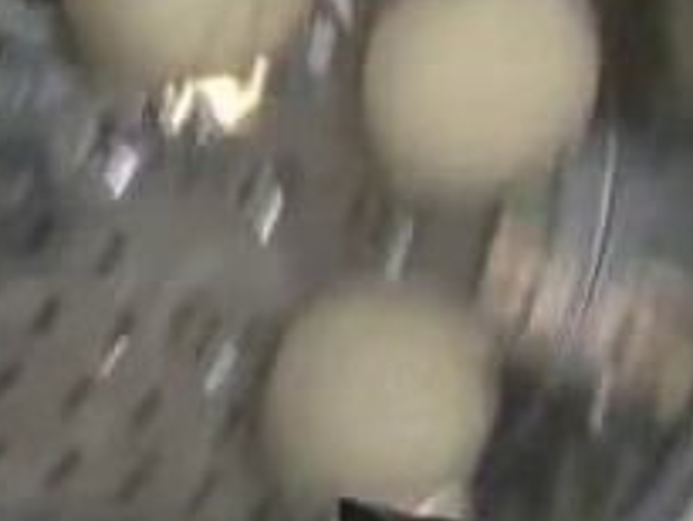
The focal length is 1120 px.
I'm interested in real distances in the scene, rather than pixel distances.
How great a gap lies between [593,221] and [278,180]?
0.11m

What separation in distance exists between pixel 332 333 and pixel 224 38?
0.10 meters

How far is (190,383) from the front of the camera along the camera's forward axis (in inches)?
14.13

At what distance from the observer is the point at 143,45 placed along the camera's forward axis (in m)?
0.32

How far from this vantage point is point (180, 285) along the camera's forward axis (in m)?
0.35

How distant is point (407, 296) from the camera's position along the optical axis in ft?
1.24

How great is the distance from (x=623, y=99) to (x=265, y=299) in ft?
0.46

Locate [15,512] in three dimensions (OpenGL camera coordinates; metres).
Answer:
(-0.102, -0.078, -0.332)

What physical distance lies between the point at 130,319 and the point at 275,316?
5.0 centimetres

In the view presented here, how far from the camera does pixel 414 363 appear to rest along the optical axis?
0.36m

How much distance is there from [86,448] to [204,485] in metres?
0.04

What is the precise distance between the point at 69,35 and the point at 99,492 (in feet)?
0.47

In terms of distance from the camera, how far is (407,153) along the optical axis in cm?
37.1

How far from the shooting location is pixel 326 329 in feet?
1.18

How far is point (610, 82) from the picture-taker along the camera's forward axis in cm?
40.8

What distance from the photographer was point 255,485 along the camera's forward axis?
37.6 centimetres

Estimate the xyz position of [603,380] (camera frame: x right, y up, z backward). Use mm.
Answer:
(81, -40, -399)

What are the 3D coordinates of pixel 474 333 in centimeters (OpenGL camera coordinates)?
(3.9, -2.4, -38.6)
